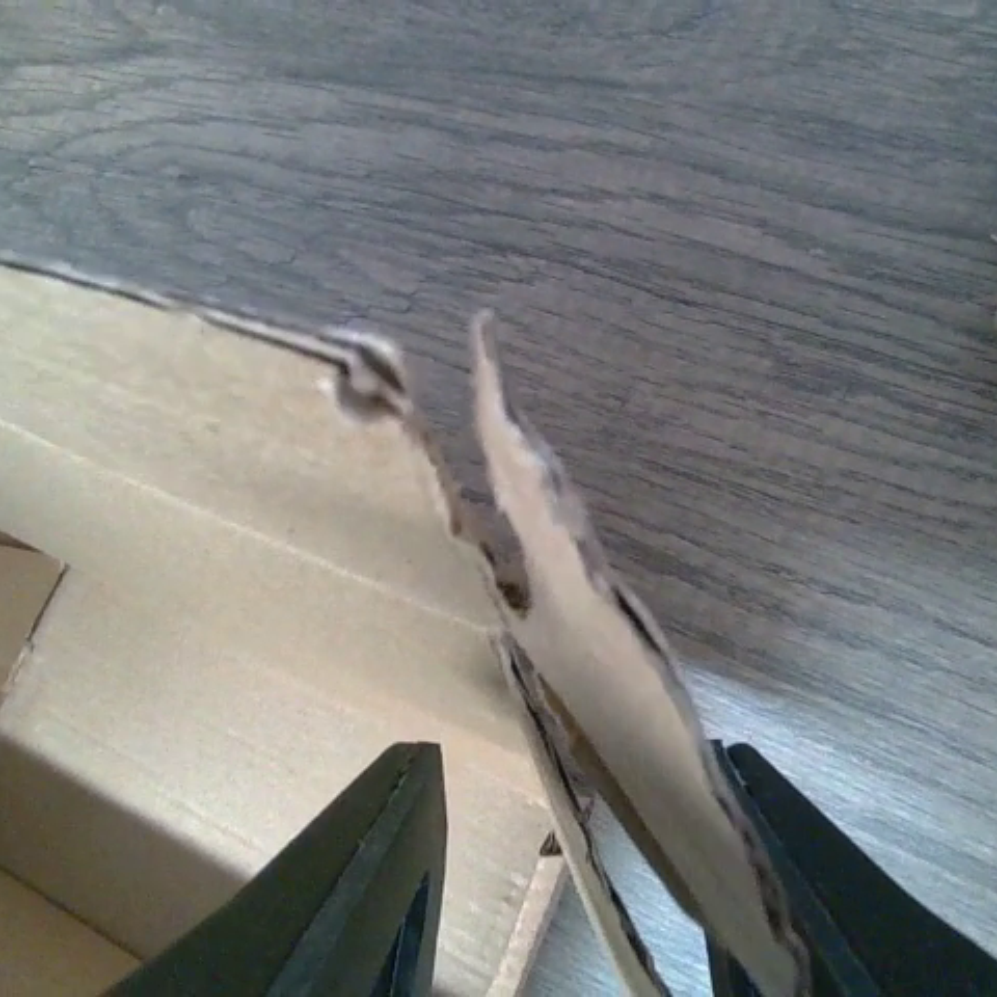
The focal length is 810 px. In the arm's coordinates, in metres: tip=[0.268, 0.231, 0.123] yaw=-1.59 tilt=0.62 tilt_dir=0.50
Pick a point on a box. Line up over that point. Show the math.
Box: pixel (92, 622)
Spot straight below the gripper: (719, 679)
Error right in the image ≈ -0.193 m
Error up in the image ≈ 0.009 m
Image right, in the arm's axes = (cos(yaw), sin(yaw)) = (cos(-1.59), sin(-1.59)) = (-0.019, -1.000)
Image up, in the arm's axes = (-sin(yaw), cos(yaw)) = (1.000, -0.019)
Move = error right · image right + error up · image up = -0.193 · (-0.019, -1.000) + 0.009 · (1.000, -0.019) = (0.013, 0.193) m
New position = tip + move = (0.268, 0.231) + (0.013, 0.193) = (0.281, 0.424) m
Distance to move = √(0.013² + 0.193²) = 0.193 m
Lined up before the move (within 0.02 m)? 0.193 ≥ 0.02, so no
